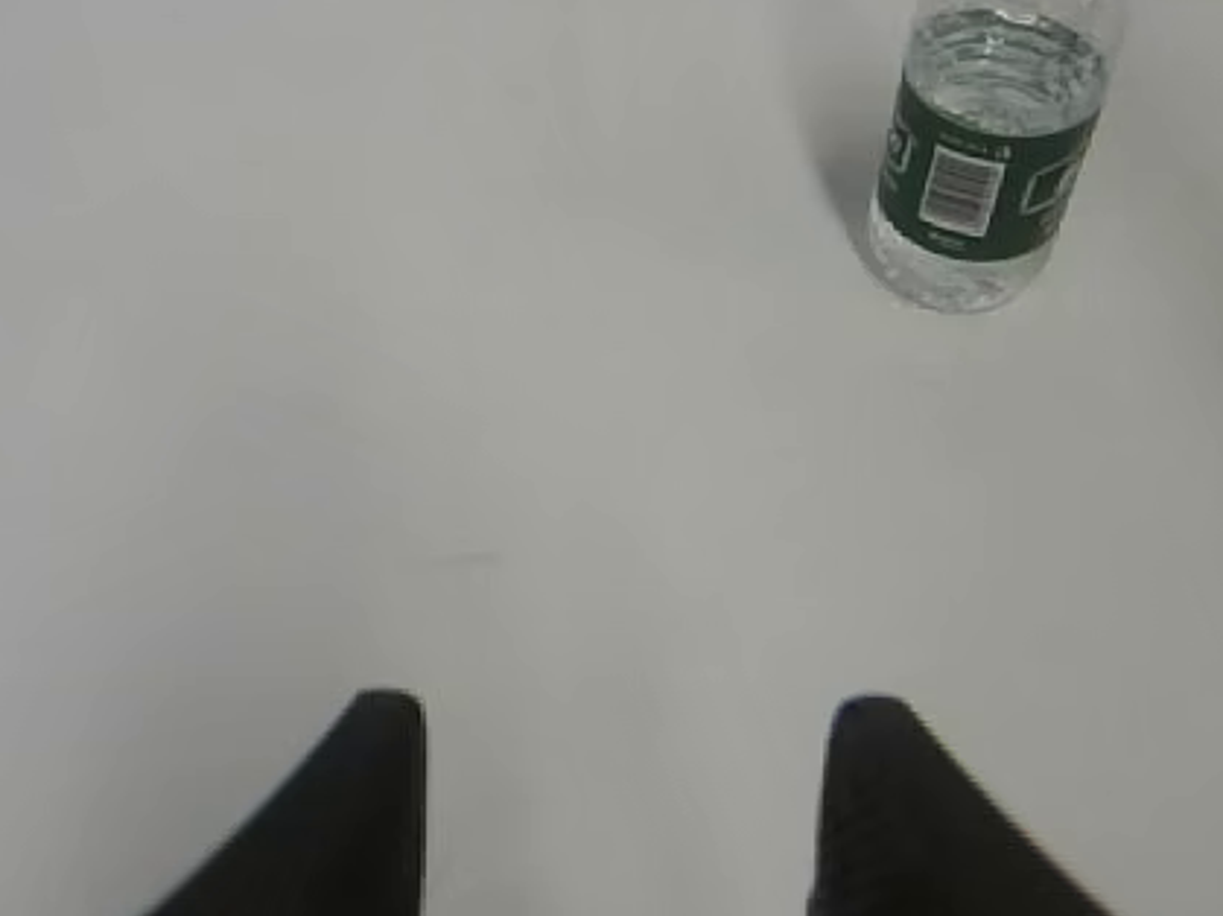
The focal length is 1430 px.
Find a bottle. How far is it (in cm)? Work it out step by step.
Pixel: (996, 83)
Edges: (921, 1), (1117, 59)
Size in the image = sqrt((1117 - 921)**2 + (59 - 1)**2) = 204 px
Physical size ~ 5.4 cm
Depth = focal length * physical size / size in the image = 1430 * 5.4 / 204 = 37.9 cm
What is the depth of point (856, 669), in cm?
37.0
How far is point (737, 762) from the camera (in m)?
0.354
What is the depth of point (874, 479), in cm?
41.0
